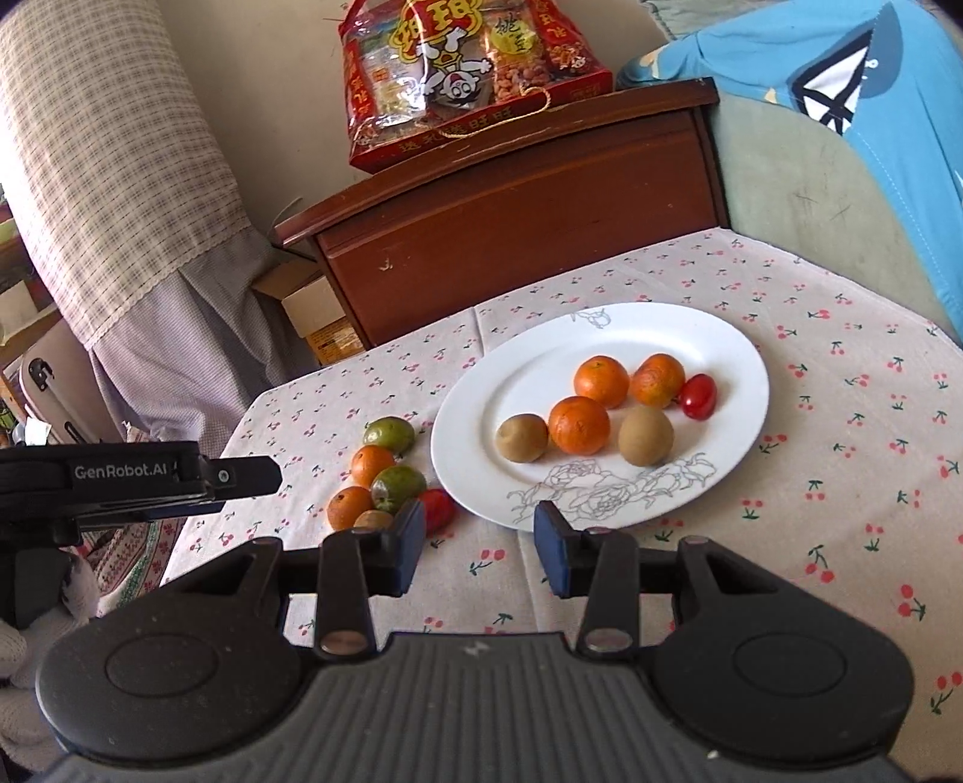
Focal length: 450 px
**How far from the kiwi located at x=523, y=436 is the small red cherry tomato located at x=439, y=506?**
It comes to 0.057 meters.

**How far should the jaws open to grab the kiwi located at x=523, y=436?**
Roughly 0.029 meters.

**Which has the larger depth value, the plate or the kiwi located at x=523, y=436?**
Farther: the plate

